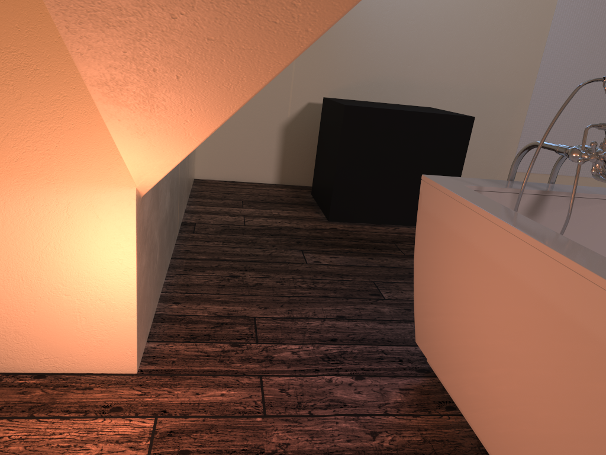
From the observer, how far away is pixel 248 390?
5.37 ft

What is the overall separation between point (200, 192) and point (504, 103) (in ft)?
8.95

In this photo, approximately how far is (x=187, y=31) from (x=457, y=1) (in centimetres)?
416

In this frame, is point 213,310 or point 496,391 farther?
point 213,310

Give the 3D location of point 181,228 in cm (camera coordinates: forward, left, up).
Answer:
(310, 72, 12)

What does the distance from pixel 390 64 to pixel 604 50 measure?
6.18ft

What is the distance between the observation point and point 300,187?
451 cm

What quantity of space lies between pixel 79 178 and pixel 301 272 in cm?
139

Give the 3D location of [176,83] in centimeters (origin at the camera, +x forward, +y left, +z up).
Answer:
(84, 20, 26)

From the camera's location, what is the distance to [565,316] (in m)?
1.01

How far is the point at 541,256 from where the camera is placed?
1090mm

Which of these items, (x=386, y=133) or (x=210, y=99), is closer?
(x=210, y=99)

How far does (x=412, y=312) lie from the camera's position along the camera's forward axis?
2289 mm

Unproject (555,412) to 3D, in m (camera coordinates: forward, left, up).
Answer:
(1.04, -0.50, -0.33)

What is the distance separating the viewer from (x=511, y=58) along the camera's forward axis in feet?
14.5

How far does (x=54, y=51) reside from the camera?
1277 millimetres

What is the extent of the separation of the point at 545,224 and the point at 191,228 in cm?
201

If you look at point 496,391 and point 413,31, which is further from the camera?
point 413,31

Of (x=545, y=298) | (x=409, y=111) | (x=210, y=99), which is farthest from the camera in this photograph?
(x=409, y=111)

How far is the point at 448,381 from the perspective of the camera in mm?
1568

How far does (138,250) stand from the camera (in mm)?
1531

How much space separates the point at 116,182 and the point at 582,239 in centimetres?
148

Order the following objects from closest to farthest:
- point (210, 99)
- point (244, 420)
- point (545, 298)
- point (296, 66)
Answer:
point (210, 99)
point (545, 298)
point (244, 420)
point (296, 66)
